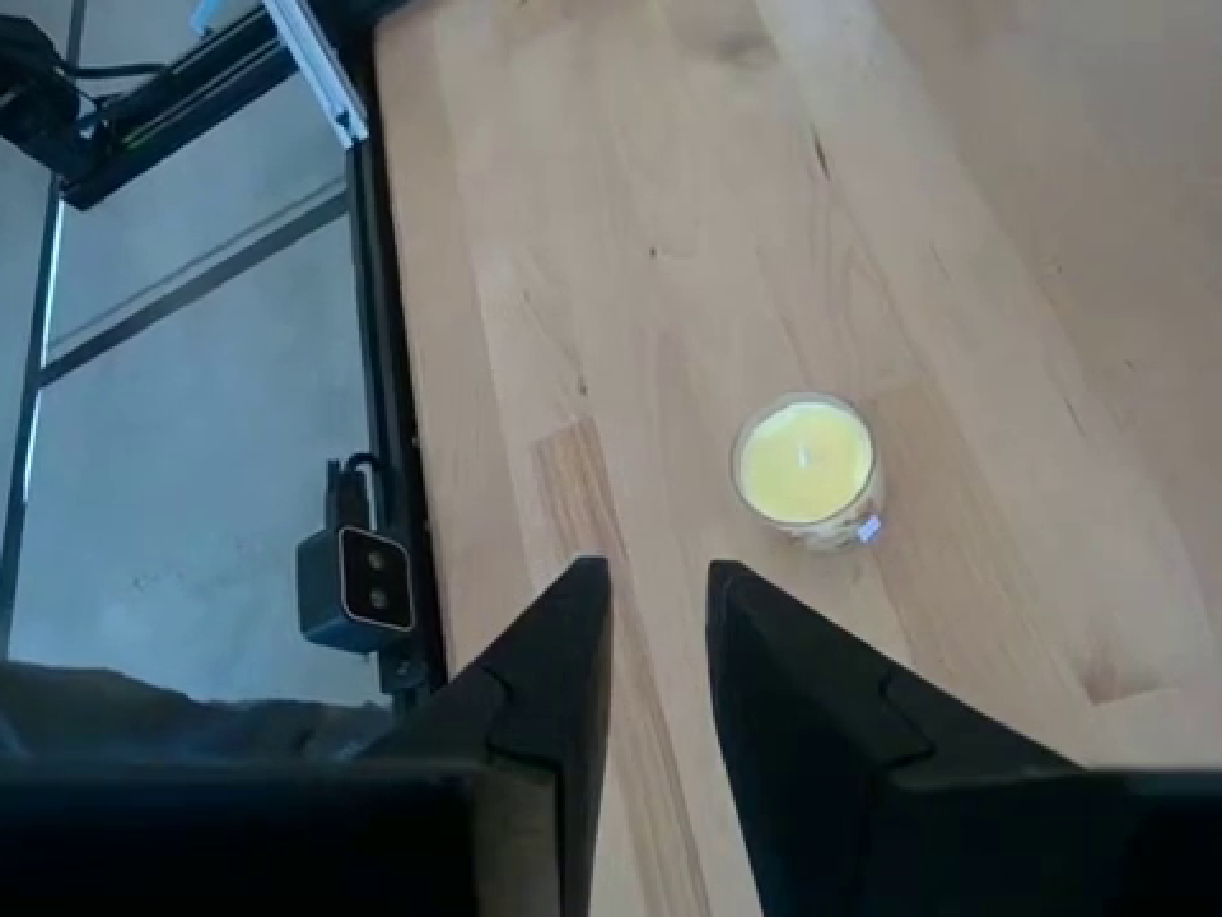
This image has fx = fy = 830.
1. Estimate depth: the yellow candle at pixel (805, 449).
Roughly 29.6 cm.
2. Do you know how wide the yellow candle at pixel (805, 449) is?
Just about 5.0 cm.
